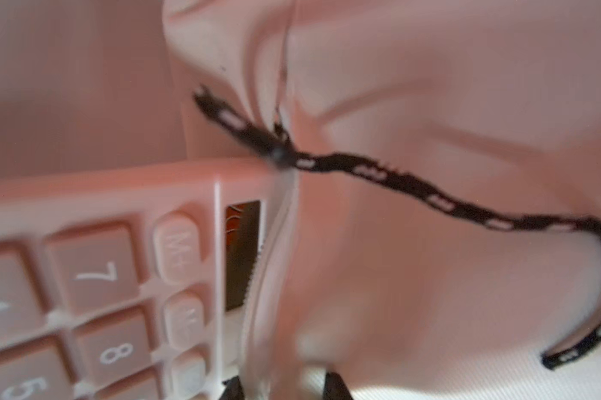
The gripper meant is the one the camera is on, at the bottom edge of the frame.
Input: left or right of the jaws: the calculator
Tell me briefly.
Output: It's left for the calculator.
Input: Which direction, up or down in its own view, must the hand go to point right at the calculator? Tell me briefly.
Output: Shift up, then it points at the calculator.
Input: What's the camera's distance to the calculator? Tell me briefly.
Output: It's about 6.5cm away.
